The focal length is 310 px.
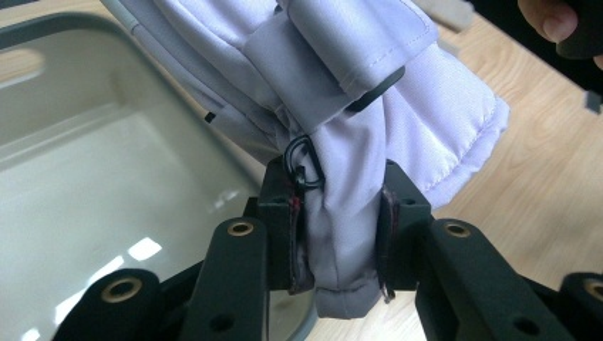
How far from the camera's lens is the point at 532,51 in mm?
491

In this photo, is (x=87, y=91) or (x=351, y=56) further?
(x=87, y=91)

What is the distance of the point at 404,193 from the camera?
3.20 inches

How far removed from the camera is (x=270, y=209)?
0.254 ft

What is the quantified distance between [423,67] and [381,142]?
5.0 centimetres

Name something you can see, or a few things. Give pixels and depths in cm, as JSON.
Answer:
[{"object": "tray", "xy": [107, 213], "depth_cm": 24.0}, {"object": "black clip", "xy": [302, 161], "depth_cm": 8.6}]

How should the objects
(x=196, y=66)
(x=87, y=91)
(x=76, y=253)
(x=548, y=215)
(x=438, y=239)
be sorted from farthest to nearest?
(x=548, y=215) > (x=87, y=91) > (x=76, y=253) > (x=196, y=66) > (x=438, y=239)

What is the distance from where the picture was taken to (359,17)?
0.238 ft

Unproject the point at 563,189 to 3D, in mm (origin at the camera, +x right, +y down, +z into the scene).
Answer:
(300, 22, 350)

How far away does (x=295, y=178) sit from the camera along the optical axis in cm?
8.5

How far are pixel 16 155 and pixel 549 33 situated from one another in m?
0.368

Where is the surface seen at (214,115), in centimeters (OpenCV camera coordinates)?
(-2.9, -1.8, 10.3)

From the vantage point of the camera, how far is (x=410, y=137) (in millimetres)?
107

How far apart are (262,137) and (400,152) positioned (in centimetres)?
4.7

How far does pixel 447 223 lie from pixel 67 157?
0.970ft

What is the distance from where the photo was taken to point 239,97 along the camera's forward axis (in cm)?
9.6

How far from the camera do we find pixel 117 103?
28.6 centimetres

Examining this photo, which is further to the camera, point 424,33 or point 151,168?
point 151,168
